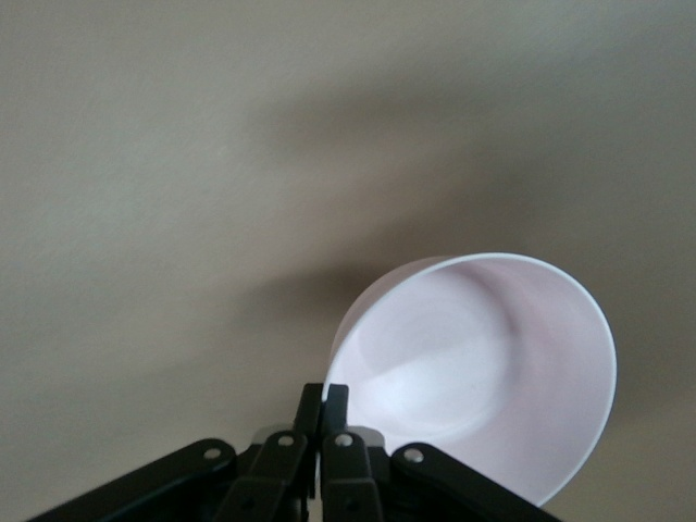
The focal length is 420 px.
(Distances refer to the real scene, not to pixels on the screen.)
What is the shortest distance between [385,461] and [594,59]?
0.728 feet

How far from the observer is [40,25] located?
0.647ft

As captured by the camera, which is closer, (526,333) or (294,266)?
(526,333)

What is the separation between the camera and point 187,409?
25.6 centimetres

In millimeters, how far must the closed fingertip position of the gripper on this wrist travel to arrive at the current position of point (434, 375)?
59

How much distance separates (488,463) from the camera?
0.601ft

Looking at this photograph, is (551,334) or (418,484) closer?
(418,484)

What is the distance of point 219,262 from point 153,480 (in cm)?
14.4

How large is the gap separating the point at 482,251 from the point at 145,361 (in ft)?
0.677

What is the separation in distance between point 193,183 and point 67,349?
0.407 feet

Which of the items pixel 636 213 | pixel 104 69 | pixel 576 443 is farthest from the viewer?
pixel 636 213

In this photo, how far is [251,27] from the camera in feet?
0.664

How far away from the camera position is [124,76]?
205 millimetres

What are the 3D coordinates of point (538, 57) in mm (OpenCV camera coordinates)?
(96, -107, 214)

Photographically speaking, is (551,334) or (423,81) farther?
(423,81)

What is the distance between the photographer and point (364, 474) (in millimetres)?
103

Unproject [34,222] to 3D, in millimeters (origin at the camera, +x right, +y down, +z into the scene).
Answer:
(-168, -23, 221)

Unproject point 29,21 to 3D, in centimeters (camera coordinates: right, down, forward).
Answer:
(-15.0, -11.4, 19.6)

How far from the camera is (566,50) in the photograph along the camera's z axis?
21.4 cm

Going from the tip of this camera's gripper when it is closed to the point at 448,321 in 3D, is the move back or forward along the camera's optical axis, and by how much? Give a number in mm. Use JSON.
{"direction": "forward", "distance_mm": 27}

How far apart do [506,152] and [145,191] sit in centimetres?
19.3

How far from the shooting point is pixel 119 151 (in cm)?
21.4

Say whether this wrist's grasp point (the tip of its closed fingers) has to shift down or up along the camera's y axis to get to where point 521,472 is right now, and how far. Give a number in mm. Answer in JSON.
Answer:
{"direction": "down", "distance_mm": 24}

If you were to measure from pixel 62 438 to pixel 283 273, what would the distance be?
0.572 ft

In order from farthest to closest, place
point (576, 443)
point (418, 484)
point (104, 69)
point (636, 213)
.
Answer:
point (636, 213)
point (104, 69)
point (576, 443)
point (418, 484)

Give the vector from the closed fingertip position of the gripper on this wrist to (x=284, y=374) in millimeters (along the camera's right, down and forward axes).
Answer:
(-30, 3, 89)

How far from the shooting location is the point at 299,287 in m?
0.239
